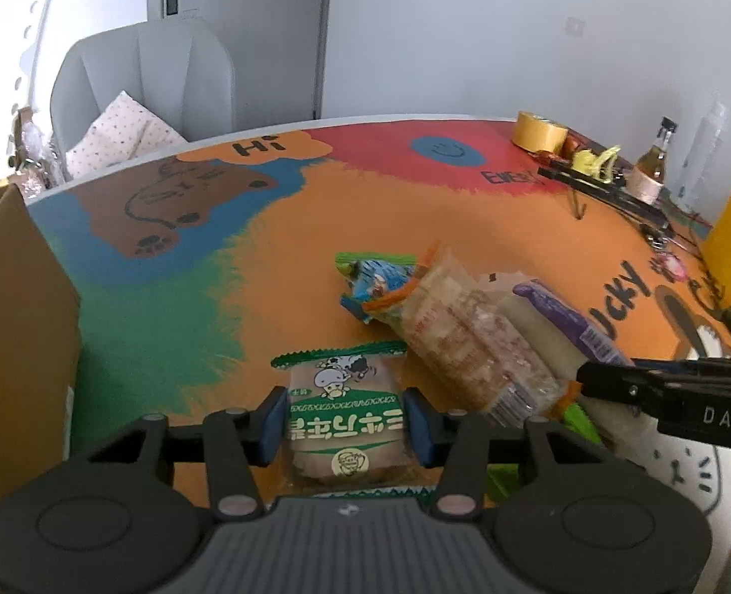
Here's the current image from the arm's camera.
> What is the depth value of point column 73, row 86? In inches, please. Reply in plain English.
The estimated depth of point column 73, row 86 from the camera is 22.3 inches.
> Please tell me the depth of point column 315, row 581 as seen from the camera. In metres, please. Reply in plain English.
Relative to the camera, point column 315, row 581 sits at a depth of 0.041 metres.
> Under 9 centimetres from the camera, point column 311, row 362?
No
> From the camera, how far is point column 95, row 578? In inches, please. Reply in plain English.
The camera is separated from point column 95, row 578 by 1.2 inches.
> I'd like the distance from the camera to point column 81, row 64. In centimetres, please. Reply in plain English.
The range from the camera to point column 81, row 64 is 56.6 centimetres.
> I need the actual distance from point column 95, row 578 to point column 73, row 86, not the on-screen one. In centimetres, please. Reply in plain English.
The actual distance between point column 95, row 578 and point column 73, row 86 is close to 99.5 centimetres.
